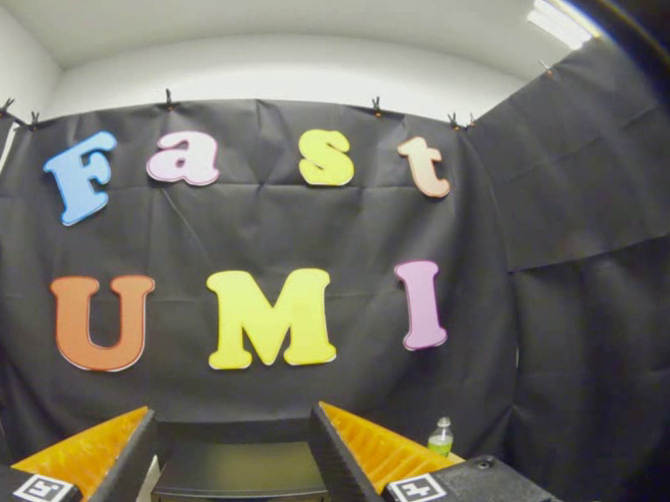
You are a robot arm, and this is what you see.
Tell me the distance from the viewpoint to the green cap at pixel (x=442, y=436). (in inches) 23.2 inches from the camera.
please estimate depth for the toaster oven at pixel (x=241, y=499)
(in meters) 0.332 meters or so.
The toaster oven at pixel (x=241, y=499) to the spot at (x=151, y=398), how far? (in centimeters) ~46.5 centimeters
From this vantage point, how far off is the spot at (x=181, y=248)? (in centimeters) Around 85.3 centimeters.
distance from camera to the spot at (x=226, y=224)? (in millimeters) The depth is 919 millimeters.
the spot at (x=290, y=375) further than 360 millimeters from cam Yep.
